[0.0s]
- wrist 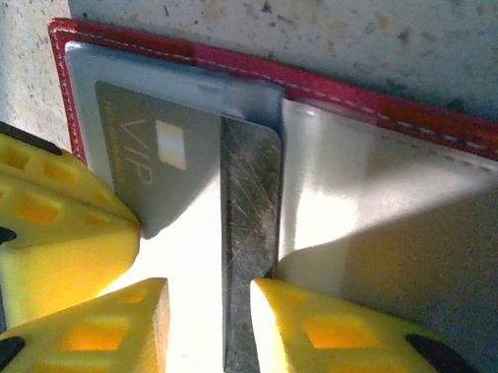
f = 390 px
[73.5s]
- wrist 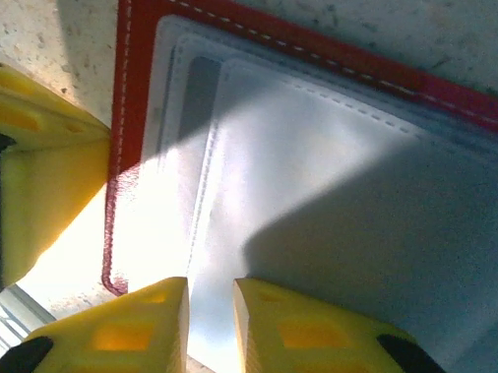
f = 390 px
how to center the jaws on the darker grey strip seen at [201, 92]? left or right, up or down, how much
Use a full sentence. Aiming the tool tip at the darker grey strip seen at [201, 92] without moving forward requires 3 mm to the left and 50 mm up.
